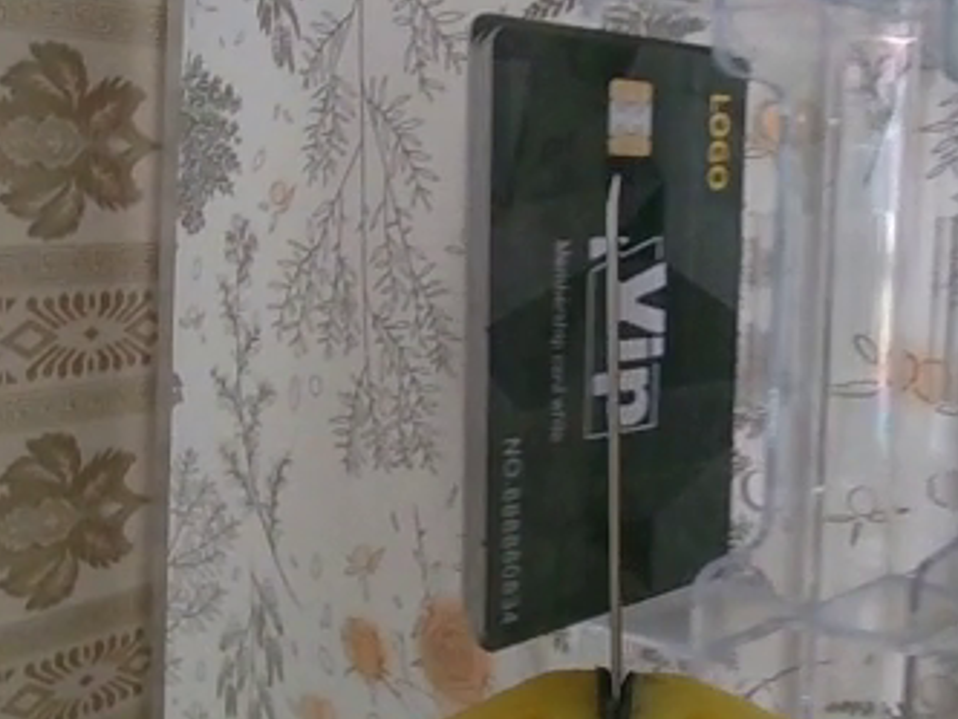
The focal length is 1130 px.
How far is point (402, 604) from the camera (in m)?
0.344
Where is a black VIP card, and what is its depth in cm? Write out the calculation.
Pixel: (578, 105)
Edge pixels: (599, 612), (608, 32)
Size in pixels = √((608 - 599)² + (612 - 32)²) = 580 px
True size ≈ 8.5 cm
Depth = focal length · true size / size in pixels = 1130 · 8.5 / 580 = 16.6 cm
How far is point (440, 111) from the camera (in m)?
0.317
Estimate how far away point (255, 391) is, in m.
0.378
